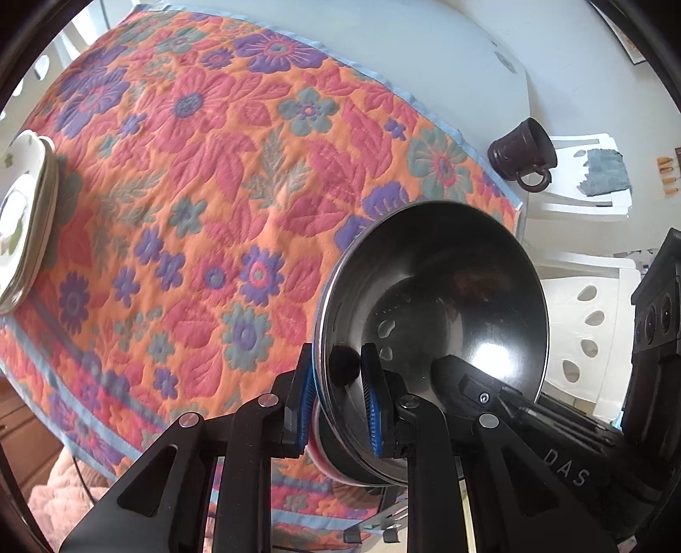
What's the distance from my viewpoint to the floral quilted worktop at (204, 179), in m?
0.192 m
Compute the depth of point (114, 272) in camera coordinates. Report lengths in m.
0.164 m
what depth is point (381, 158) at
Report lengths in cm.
24.3 cm
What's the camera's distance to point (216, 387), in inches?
7.3 in
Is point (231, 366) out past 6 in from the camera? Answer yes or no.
yes
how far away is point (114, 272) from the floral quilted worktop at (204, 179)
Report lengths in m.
0.114 m
